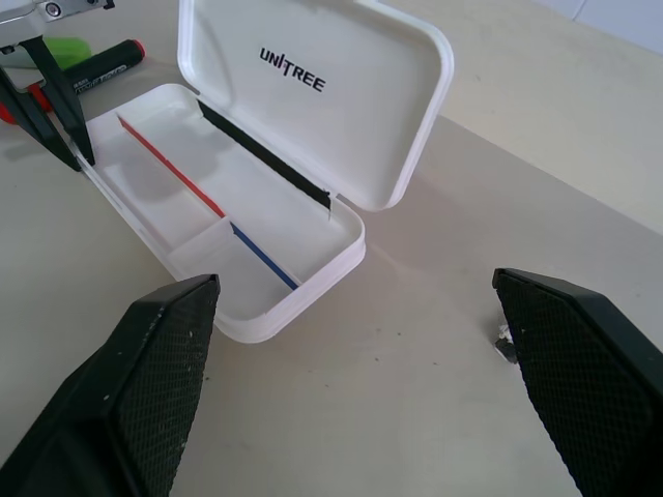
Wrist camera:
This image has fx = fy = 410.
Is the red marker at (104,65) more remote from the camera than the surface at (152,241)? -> yes
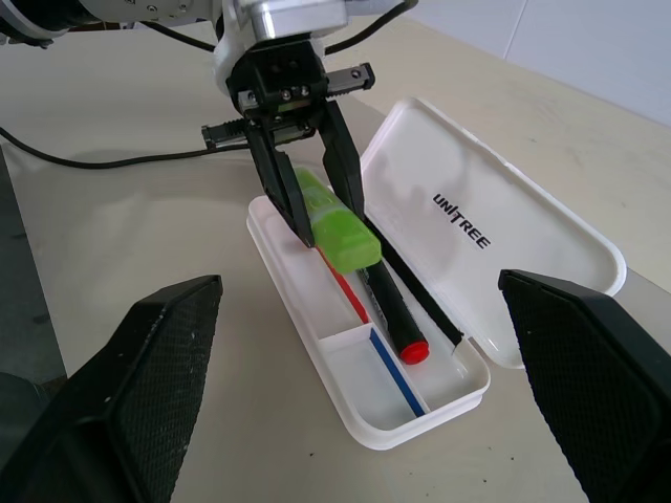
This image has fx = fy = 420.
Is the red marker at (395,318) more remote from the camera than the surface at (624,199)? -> no
